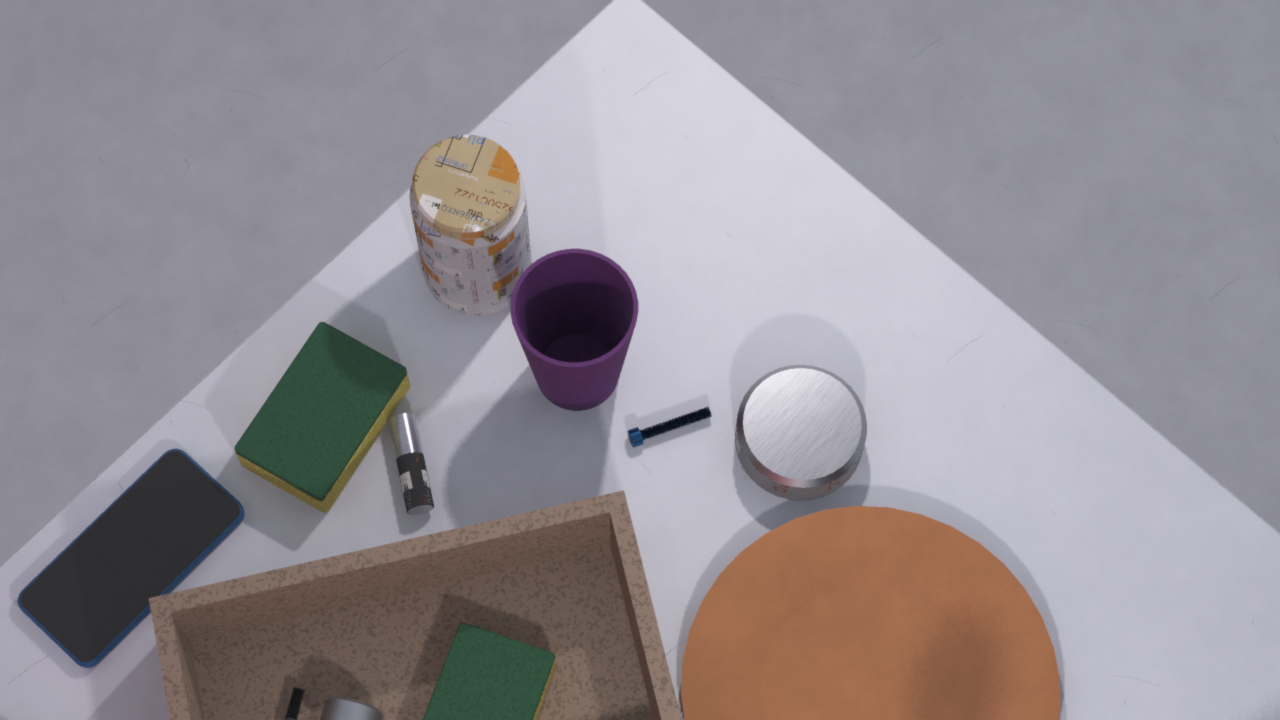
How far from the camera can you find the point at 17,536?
225.2 cm

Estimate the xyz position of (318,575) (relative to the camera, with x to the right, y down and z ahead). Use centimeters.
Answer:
(-19.8, 13.3, 151.9)

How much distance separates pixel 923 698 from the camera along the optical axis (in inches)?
61.64

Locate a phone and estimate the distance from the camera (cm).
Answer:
(130, 557), 159.2 cm

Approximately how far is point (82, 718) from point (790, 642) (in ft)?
1.484

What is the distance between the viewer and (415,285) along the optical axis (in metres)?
1.671

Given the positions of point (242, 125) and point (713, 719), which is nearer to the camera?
point (713, 719)

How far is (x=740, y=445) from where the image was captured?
62.90 inches

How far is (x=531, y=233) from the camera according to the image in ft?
5.529

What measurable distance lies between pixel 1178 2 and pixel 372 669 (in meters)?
1.264

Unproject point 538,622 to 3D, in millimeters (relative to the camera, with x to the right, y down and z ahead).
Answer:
(-65, 169, 1583)

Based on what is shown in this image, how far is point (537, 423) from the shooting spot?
5.365 ft

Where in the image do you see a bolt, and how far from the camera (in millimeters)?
(666, 426), 1625 millimeters

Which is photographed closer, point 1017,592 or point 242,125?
point 1017,592

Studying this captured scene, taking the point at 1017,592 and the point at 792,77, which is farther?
the point at 792,77

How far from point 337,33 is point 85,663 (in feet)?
3.337

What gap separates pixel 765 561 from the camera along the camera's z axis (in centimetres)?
158.8

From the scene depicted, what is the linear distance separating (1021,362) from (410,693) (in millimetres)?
462

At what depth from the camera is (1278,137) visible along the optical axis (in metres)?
2.406
